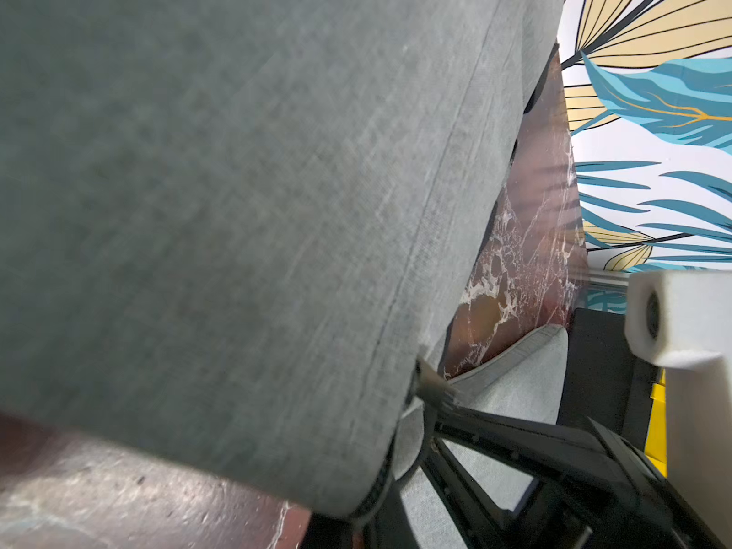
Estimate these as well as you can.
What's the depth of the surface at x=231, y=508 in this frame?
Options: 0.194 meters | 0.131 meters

0.131 meters

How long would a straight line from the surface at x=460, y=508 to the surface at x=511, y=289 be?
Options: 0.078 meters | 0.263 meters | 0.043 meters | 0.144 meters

0.263 meters

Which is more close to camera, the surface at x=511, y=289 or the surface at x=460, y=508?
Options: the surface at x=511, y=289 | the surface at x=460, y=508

the surface at x=460, y=508

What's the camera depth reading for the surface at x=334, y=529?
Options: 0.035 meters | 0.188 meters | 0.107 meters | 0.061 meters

0.061 meters

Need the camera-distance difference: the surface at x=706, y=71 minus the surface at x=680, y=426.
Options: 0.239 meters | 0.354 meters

0.239 meters

